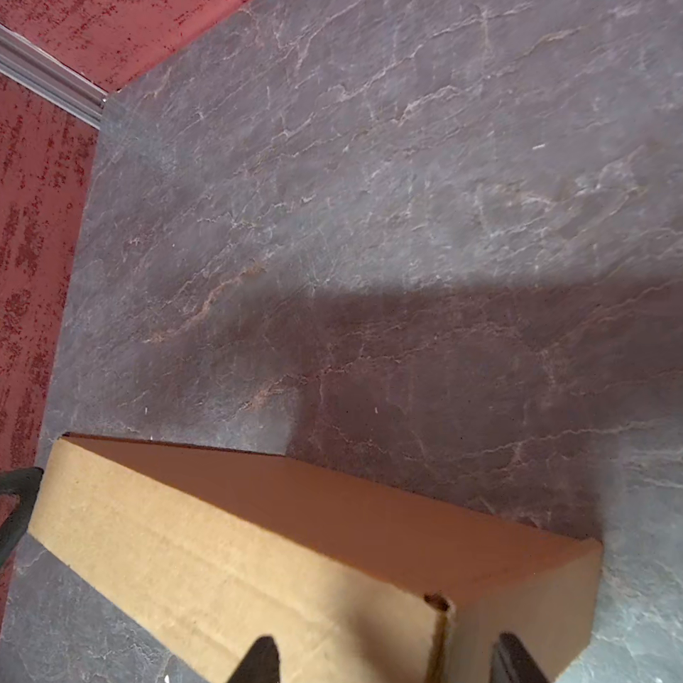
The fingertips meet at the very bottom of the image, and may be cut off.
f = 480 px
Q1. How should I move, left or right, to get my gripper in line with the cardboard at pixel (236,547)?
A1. left

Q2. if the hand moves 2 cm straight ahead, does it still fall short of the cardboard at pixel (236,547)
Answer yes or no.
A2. yes

